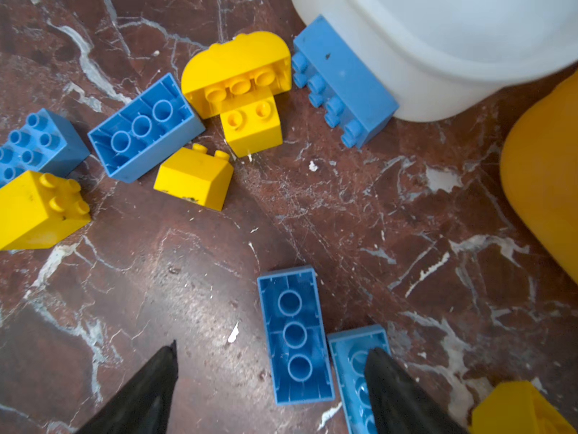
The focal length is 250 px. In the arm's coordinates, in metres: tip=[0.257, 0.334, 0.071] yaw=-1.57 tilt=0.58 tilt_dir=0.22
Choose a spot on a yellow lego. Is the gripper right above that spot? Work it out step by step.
Yellow lego: pixel (520, 409)
Spot straight below the gripper: (275, 321)
Gap right in the picture ≈ 0.124 m
Gap up in the picture ≈ -0.037 m
Picture right, in the arm's axes = (cos(yaw), sin(yaw)) = (cos(-1.57), sin(-1.57)) = (0.001, -1.000)
Picture up, in the arm's axes = (-sin(yaw), cos(yaw)) = (1.000, 0.001)
Move = gap right * picture right + gap up * picture up = 0.124 * (0.001, -1.000) + (-0.037) * (1.000, 0.001) = (-0.037, -0.124) m
Target = tip + move = (0.257, 0.334) + (-0.037, -0.124) = (0.220, 0.210) m
Distance to move = sqrt((-0.037)^2 + (-0.124)^2) = 0.129 m
Lined up (within 0.02 m)? 0.129 >= 0.02, so no
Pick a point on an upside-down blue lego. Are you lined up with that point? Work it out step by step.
Upside-down blue lego: pixel (295, 334)
Spot straight below the gripper: (275, 321)
Gap right in the picture ≈ 0.011 m
Gap up in the picture ≈ -0.006 m
Picture right, in the arm's axes = (cos(yaw), sin(yaw)) = (cos(-1.57), sin(-1.57)) = (0.001, -1.000)
Picture up, in the arm's axes = (-sin(yaw), cos(yaw)) = (1.000, 0.001)
Move = gap right * picture right + gap up * picture up = 0.011 * (0.001, -1.000) + (-0.006) * (1.000, 0.001) = (-0.006, -0.011) m
Target = tip + move = (0.257, 0.334) + (-0.006, -0.011) = (0.251, 0.323) m
Distance to move = sqrt((-0.006)^2 + (-0.011)^2) = 0.013 m
Lined up (within 0.02 m)? 0.013 < 0.02, so yes
